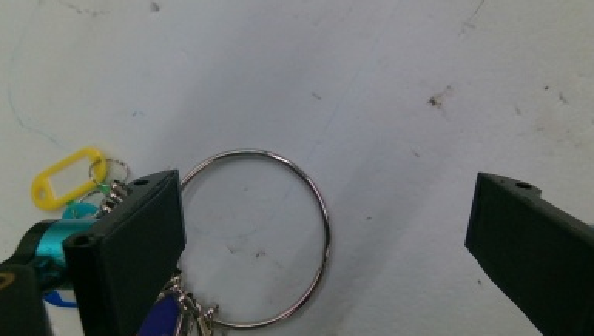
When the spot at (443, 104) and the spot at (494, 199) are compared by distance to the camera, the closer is the spot at (494, 199).
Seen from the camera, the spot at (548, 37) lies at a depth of 16 cm.
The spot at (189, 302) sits 16 cm from the camera.
